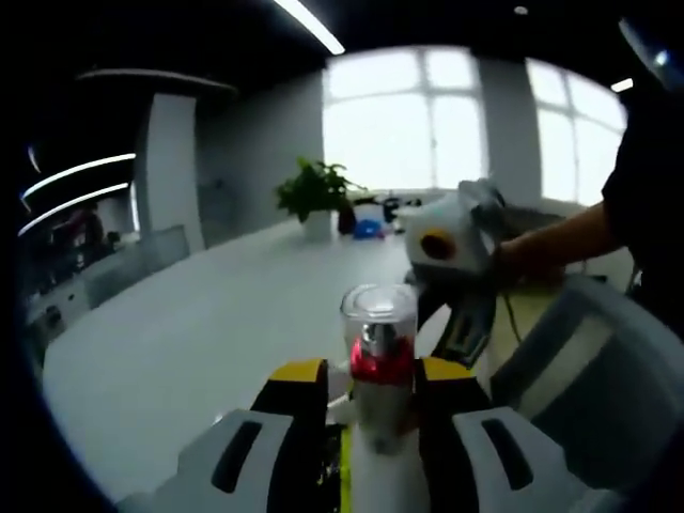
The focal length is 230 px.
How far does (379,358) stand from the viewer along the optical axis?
11.1 centimetres

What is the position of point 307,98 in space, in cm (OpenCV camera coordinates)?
(-63.9, -185.7, 201.7)

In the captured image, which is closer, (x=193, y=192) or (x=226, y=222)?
(x=193, y=192)

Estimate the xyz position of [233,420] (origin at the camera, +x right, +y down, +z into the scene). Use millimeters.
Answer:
(-44, 53, 53)

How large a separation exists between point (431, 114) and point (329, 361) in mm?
2340

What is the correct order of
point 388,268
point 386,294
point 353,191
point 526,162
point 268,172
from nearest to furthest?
point 386,294
point 388,268
point 353,191
point 526,162
point 268,172

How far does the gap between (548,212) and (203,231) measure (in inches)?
174.03

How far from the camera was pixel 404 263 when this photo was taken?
24.79 inches

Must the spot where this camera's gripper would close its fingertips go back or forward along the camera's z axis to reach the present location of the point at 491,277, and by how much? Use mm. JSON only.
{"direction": "forward", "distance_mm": 40}

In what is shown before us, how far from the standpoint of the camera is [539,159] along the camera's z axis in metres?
1.597

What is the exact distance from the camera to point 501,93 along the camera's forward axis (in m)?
1.483

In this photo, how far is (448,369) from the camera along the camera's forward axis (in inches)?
3.54

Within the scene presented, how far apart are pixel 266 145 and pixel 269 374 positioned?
2.745 meters

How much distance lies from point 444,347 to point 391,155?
2245 millimetres

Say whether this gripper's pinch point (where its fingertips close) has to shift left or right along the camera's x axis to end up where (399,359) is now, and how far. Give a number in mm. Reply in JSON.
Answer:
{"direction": "right", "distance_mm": 21}

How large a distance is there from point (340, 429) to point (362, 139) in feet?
7.814

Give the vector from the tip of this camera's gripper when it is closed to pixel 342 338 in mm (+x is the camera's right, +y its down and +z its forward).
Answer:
(-30, 65, 211)

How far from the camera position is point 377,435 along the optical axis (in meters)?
0.133

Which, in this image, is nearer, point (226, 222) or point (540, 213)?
point (540, 213)

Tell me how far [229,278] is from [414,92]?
2.326m

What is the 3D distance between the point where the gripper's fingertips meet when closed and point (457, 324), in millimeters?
82

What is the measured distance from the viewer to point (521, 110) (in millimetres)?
1478

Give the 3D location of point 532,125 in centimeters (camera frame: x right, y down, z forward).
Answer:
(171.0, -139.1, 148.9)

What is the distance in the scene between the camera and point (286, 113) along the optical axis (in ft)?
6.932

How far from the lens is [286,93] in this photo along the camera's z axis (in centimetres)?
202.5

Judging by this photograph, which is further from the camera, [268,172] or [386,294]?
[268,172]

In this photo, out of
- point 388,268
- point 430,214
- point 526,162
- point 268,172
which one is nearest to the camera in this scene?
point 430,214
